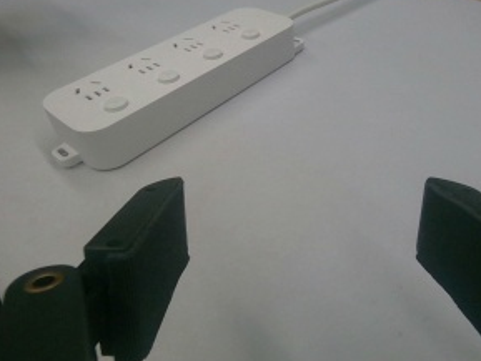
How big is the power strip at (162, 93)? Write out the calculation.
Actual size ≈ 19.4 cm
Edges: (63, 139), (292, 34)
Size in pixels = √((292 - 63)² + (139 - 34)²) = 252 px
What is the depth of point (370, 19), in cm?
37.9
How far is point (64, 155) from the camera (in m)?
0.236
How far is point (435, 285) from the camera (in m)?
0.166
